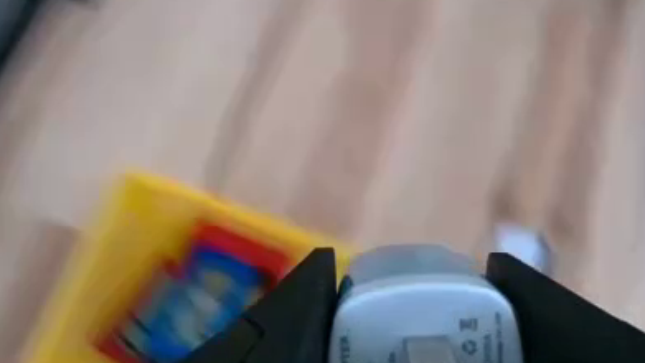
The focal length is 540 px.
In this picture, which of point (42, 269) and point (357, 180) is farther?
point (357, 180)

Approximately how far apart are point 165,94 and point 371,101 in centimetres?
13.8

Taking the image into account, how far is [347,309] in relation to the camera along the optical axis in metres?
0.079

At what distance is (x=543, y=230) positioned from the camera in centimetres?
37.6

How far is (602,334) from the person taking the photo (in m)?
0.067

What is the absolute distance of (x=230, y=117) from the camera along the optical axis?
0.358 meters

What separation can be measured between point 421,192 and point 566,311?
0.967 ft

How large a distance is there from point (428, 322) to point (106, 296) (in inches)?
10.59

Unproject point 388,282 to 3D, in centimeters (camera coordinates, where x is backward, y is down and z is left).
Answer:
(-8.1, 1.5, -1.0)

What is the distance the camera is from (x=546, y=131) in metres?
0.395

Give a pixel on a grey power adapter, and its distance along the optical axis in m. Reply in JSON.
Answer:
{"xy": [411, 353], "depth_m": 0.076}

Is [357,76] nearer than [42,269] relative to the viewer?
No

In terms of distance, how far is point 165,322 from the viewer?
287 mm

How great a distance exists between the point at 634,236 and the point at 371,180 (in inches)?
8.23

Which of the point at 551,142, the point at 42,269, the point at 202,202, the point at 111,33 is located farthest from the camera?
the point at 551,142

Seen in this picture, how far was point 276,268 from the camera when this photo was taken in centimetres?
30.6

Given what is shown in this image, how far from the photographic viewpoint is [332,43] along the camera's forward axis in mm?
382

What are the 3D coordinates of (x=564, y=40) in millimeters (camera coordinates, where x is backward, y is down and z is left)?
(-417, -114, -197)
